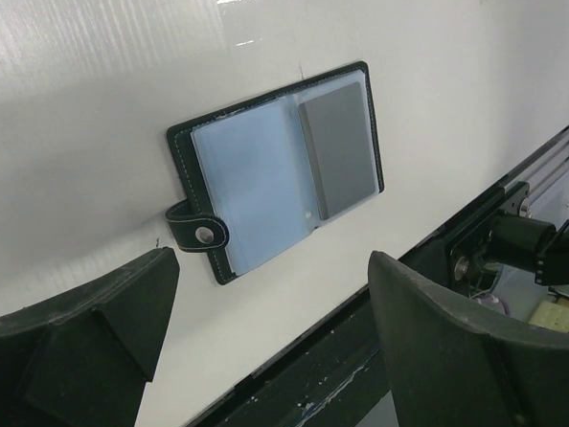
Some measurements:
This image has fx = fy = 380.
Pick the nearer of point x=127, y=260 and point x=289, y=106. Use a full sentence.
Comparing how far point x=127, y=260 and point x=289, y=106 are from the camera, the nearer is point x=127, y=260.
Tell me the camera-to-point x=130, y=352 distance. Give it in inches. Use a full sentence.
The estimated depth of point x=130, y=352 from the camera is 4.2 in.
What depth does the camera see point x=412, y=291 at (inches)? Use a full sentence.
Measured from the camera, point x=412, y=291 is 3.8 in away.
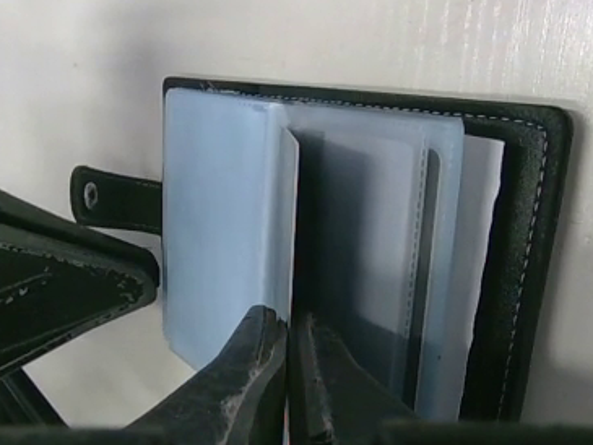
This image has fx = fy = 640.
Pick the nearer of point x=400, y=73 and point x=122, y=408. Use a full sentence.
Comparing how far point x=400, y=73 and point x=122, y=408 are from the camera, the nearer is point x=400, y=73.
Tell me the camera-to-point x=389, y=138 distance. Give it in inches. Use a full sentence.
The estimated depth of point x=389, y=138 from the camera is 5.5 in.
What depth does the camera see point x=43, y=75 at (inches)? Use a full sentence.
Measured from the camera, point x=43, y=75 is 13.2 in away.
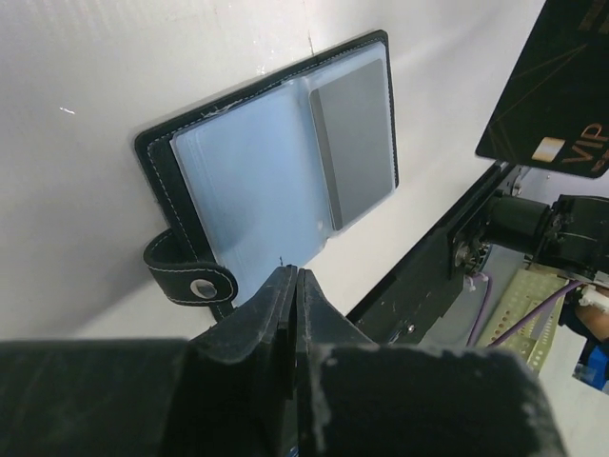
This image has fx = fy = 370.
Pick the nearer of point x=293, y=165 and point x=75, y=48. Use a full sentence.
Comparing how far point x=293, y=165 and point x=75, y=48 are from the camera, the nearer is point x=75, y=48.
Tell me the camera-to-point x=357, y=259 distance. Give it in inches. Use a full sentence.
The estimated depth of point x=357, y=259 from the camera is 10.7 in.
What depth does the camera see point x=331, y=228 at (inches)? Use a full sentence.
Measured from the camera, point x=331, y=228 is 8.8 in away.
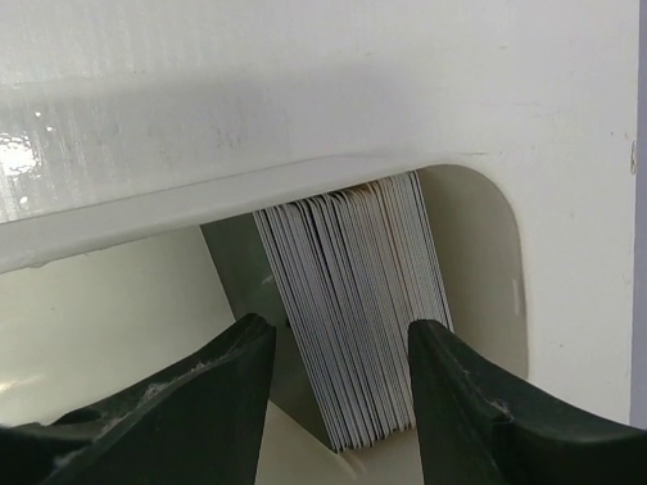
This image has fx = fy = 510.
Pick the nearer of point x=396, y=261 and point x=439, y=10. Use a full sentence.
Comparing how far point x=396, y=261 and point x=439, y=10 are from the camera, the nearer is point x=396, y=261.
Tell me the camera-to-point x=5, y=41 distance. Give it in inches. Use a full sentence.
The estimated depth of point x=5, y=41 from the camera is 6.0 in.
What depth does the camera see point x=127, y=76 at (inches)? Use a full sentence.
Measured from the camera, point x=127, y=76 is 6.6 in away.
